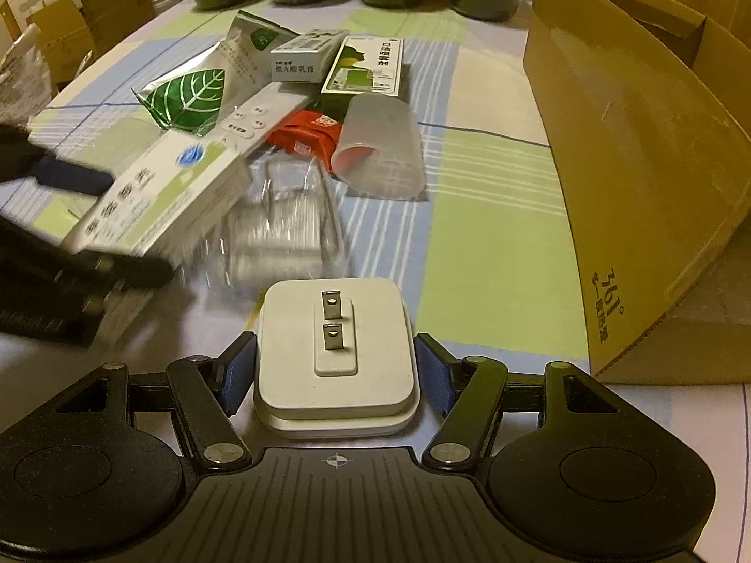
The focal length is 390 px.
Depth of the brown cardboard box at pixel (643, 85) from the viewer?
111 mm
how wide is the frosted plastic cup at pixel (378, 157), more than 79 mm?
No
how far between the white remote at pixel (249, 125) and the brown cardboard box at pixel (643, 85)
244 mm
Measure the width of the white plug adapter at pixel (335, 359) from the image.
51 mm
